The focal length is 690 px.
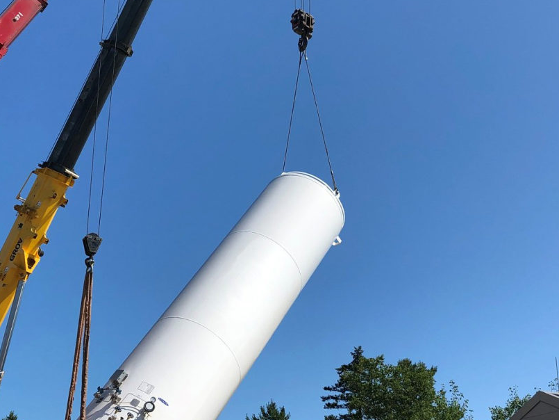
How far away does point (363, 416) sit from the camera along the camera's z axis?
129 ft

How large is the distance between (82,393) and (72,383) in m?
0.25

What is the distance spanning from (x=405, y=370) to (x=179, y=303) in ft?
106

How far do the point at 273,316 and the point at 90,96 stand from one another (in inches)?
180

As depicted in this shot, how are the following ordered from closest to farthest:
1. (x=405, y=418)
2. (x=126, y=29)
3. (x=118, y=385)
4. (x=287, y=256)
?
(x=118, y=385) → (x=287, y=256) → (x=126, y=29) → (x=405, y=418)

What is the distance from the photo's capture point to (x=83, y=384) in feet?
22.7

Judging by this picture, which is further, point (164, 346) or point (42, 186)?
point (42, 186)

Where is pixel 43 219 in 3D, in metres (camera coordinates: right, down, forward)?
(-3.55, 0.14, 10.18)

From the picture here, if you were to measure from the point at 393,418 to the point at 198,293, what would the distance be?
3199 centimetres

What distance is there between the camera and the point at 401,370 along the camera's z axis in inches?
1527

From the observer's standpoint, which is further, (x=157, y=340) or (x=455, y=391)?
(x=455, y=391)

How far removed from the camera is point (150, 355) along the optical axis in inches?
311

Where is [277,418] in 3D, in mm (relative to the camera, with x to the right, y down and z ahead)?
(-167, 13862, 45685)

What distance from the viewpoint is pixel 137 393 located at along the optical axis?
7.49 meters

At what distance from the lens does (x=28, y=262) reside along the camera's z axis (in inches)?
392

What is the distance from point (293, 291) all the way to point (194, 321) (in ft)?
5.44

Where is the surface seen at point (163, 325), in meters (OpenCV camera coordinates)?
(-1.41, 1.40, 8.28)

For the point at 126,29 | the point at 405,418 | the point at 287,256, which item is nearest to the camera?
the point at 287,256

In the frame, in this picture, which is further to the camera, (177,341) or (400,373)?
(400,373)

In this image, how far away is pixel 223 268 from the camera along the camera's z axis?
8768 mm

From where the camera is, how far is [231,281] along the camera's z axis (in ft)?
28.2

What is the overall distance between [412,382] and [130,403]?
107 ft

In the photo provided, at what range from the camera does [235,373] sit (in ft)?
27.1
